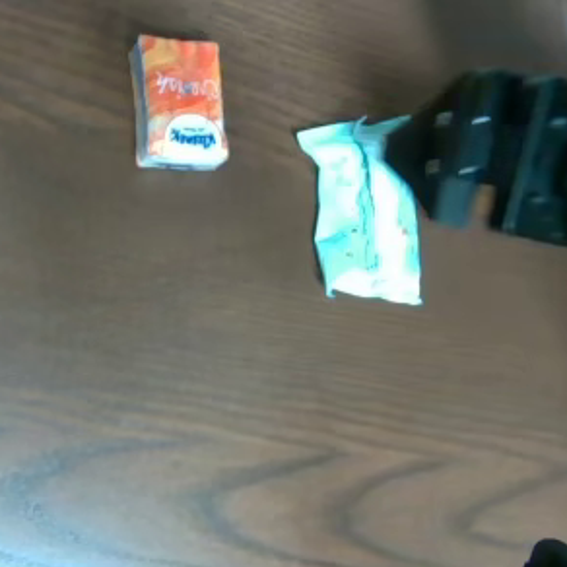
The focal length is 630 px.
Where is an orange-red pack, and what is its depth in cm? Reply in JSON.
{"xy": [183, 144], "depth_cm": 37.2}
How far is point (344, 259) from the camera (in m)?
0.43
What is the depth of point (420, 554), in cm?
44.3
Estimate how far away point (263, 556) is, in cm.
41.0
